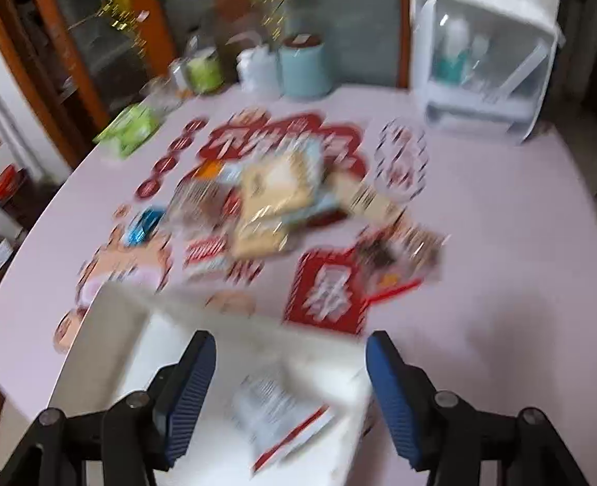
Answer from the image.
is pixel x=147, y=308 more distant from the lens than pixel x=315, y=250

No

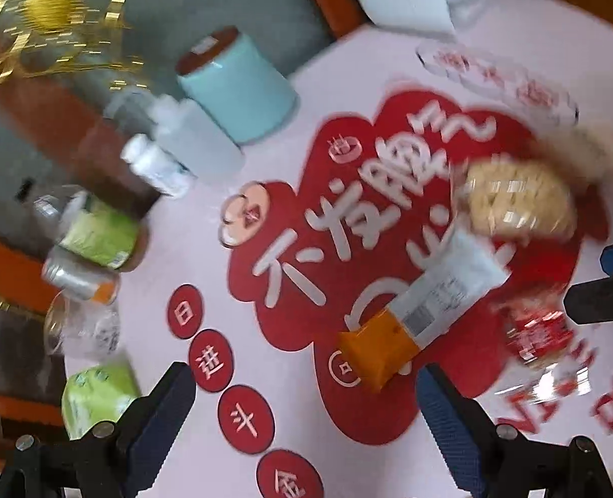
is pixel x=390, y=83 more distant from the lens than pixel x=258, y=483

Yes

